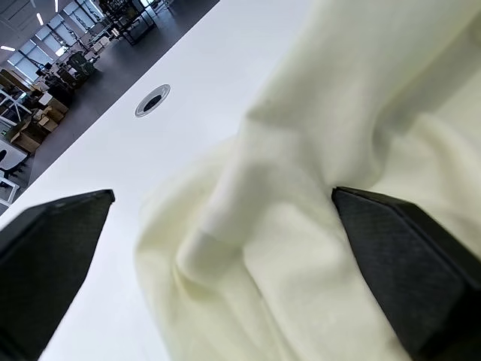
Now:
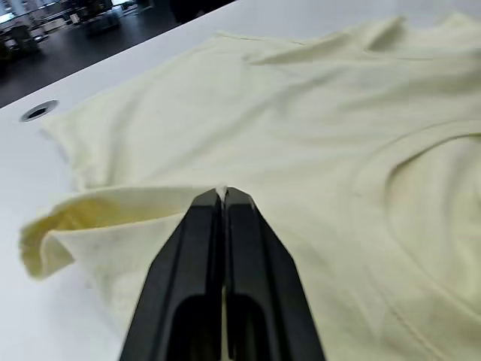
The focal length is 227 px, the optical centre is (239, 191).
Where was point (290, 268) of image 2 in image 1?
on the gripper
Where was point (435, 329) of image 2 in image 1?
out of view
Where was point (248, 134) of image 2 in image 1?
out of view
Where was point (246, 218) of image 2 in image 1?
on the gripper
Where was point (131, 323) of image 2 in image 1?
on the gripper
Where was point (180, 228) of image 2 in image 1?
on the gripper
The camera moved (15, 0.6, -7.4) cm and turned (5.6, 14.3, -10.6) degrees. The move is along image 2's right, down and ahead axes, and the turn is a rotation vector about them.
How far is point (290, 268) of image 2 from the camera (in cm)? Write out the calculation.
Match in image 1: it moves with the camera, so can't triangulate
Estimated depth ≈ 6.2 cm
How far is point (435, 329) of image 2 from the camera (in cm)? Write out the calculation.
Match in image 1: out of view, so can't triangulate
Estimated depth ≈ 9.3 cm
